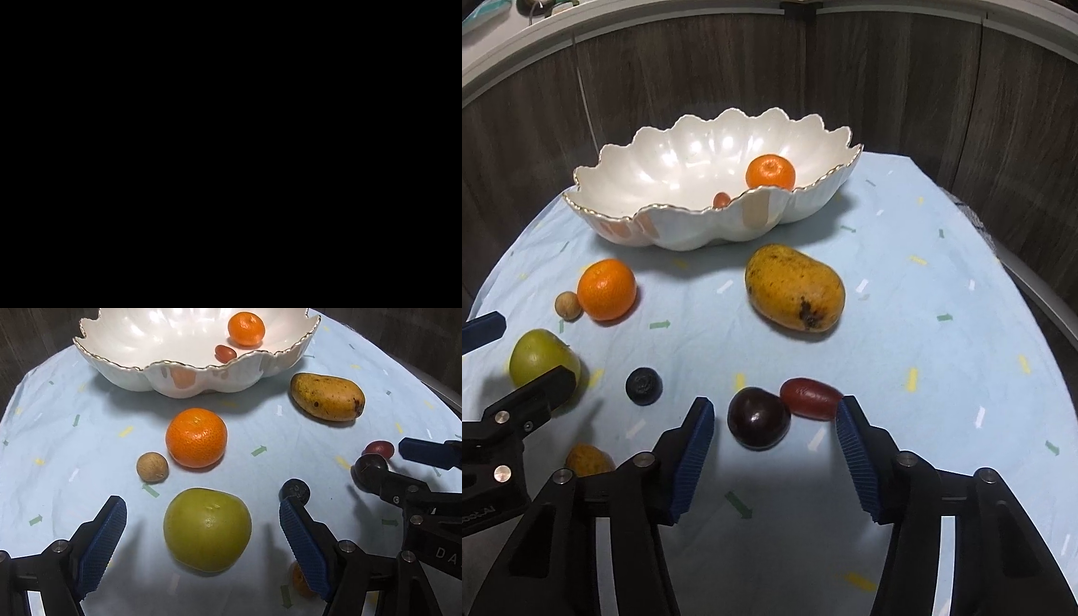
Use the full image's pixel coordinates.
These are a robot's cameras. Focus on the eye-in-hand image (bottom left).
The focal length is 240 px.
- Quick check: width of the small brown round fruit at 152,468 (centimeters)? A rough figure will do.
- 2 centimeters
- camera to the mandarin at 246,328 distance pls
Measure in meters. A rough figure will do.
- 0.26 meters
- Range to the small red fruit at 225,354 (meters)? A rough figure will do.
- 0.25 meters
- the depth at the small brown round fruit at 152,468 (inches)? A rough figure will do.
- 6 inches
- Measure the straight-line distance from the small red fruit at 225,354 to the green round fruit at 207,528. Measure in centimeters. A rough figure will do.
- 20 centimeters
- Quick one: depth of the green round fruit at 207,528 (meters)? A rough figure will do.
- 0.10 meters
